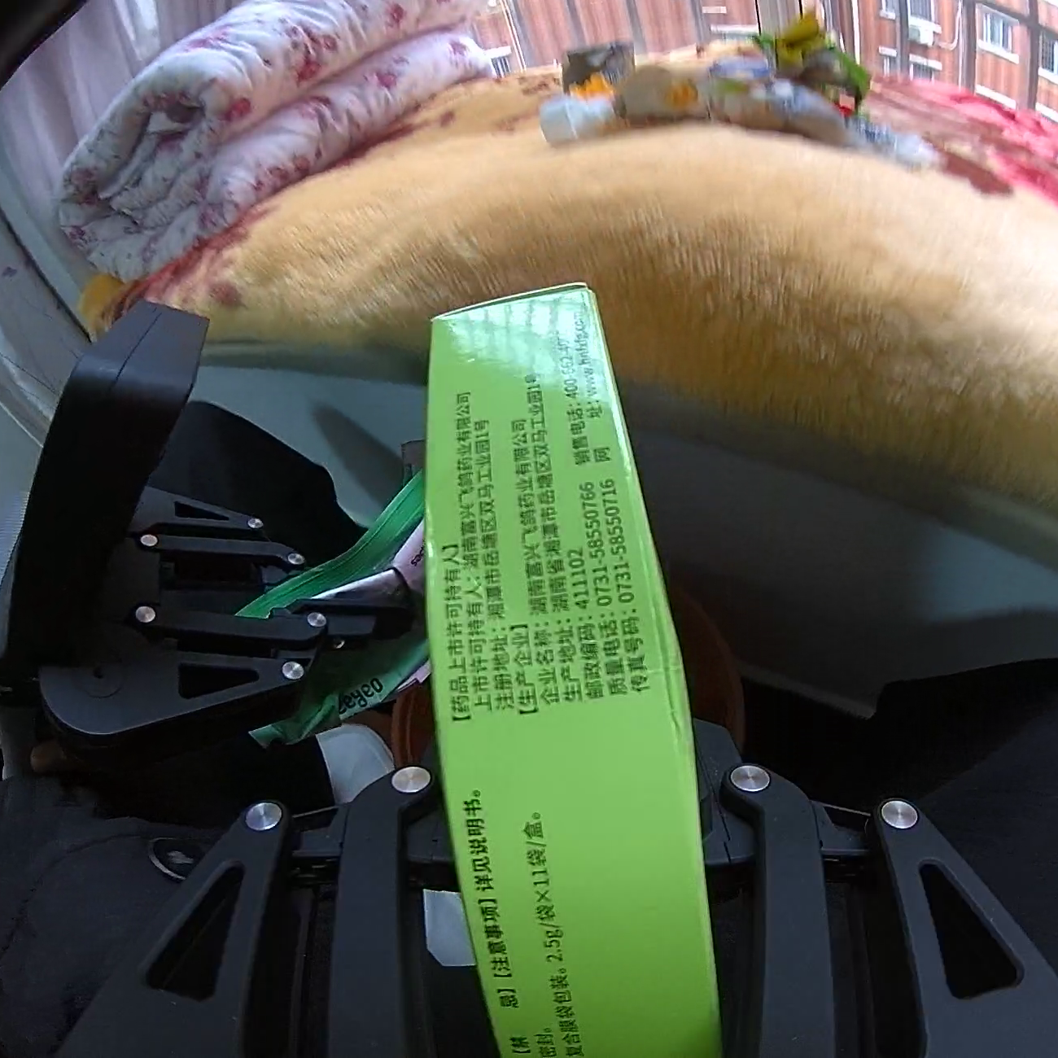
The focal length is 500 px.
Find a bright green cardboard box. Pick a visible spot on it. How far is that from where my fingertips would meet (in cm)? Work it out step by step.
Where the fingertips would meet: at (587, 703), depth ≈ 12.9 cm
Bright green cardboard box: at (562, 714), depth ≈ 7.1 cm
Ahead = object depth - fingertip depth = 7.1 - 12.9 = -5.8 cm
Right of the fingertips ≈ -0.4 cm
Down from the fingertips ≈ -1.5 cm
Straight-line distance = √(ahead² + right² + down²) = √((-5.8)² + (-0.4)² + (-1.5)²) = 6.0 cm
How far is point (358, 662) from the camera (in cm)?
16.8
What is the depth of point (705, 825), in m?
0.075
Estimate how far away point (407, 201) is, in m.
0.184
